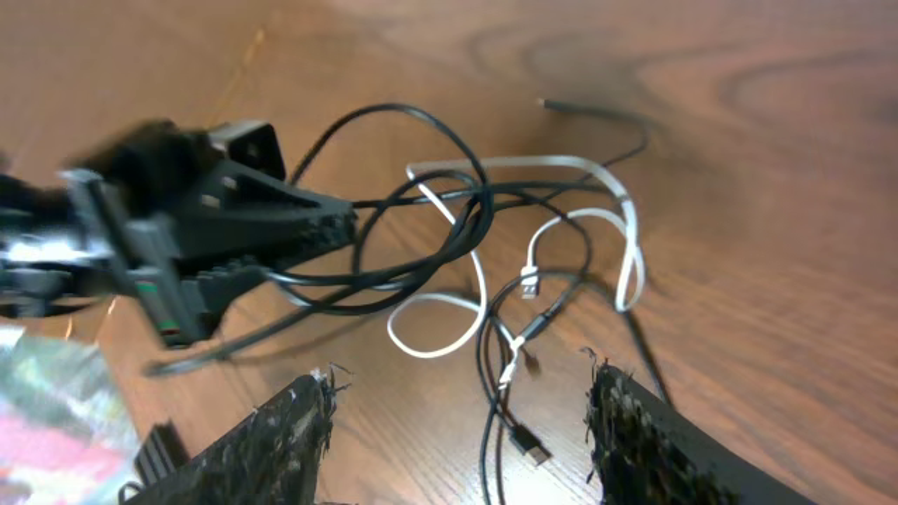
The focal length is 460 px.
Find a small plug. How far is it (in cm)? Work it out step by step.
Position in the image: (525, 441)
Opposite edges: (513, 429), (544, 461)
Size in pixels = √((544 - 513)² + (461 - 429)²) = 45 px
Real size ≈ 3.3 cm
Distance from the camera = focal length · real size / size in pixels = 460 · 3.3 / 45 = 33.7 cm
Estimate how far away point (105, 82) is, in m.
0.744
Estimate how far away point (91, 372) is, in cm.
89.9
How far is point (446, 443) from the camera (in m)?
0.401
